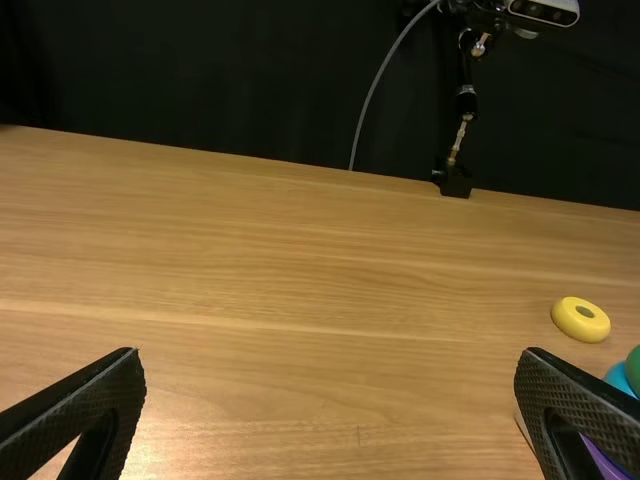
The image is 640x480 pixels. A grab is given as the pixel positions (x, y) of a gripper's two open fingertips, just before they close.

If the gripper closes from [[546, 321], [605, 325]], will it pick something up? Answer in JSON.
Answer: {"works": true}

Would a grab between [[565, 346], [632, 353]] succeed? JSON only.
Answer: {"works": false, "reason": "misses"}

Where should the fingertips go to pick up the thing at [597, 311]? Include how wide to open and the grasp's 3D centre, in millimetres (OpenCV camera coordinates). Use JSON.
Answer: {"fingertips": [[540, 303], [616, 347]], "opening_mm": 71, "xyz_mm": [244, 83, 373]}

